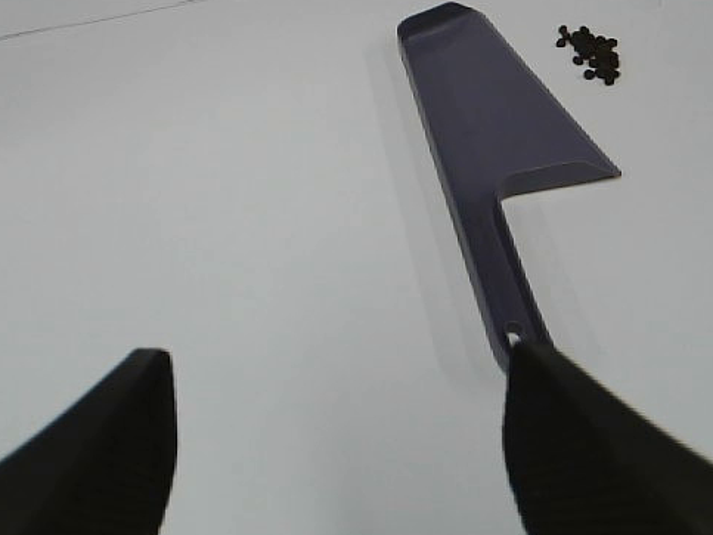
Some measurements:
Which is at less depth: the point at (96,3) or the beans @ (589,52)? The beans @ (589,52).
